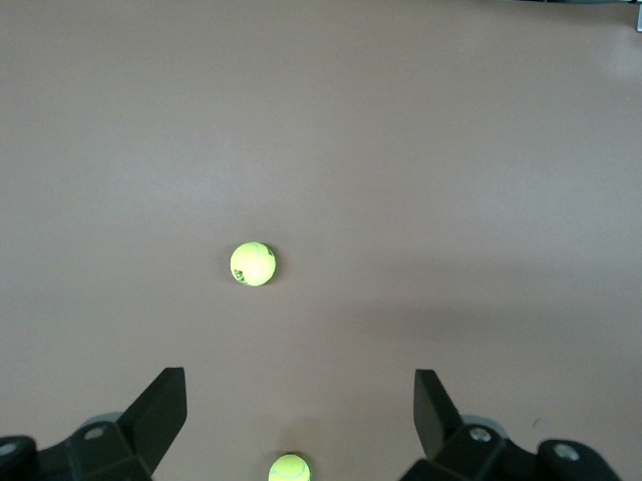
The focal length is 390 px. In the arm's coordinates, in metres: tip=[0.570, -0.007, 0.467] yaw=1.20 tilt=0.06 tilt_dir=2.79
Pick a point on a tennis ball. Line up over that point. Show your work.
Tennis ball: at (253, 263)
Going straight down, the gripper lands at: (318, 274)
Gap right in the image ≈ -0.096 m
Gap up in the image ≈ 0.025 m
Image right, in the arm's axes = (cos(yaw), sin(yaw)) = (cos(1.20), sin(1.20)) = (0.362, 0.932)
Image up, in the arm's axes = (-sin(yaw), cos(yaw)) = (-0.932, 0.362)
Move = gap right × image right + gap up × image up = -0.096 × (0.362, 0.932) + 0.025 × (-0.932, 0.362) = (-0.058, -0.080) m
New position = tip + move = (0.570, -0.007) + (-0.058, -0.080) = (0.512, -0.087) m
Distance to move = √((-0.058)² + (-0.080)²) = 0.099 m
Lined up already (within 0.02 m)? 0.099 ≥ 0.02, so no
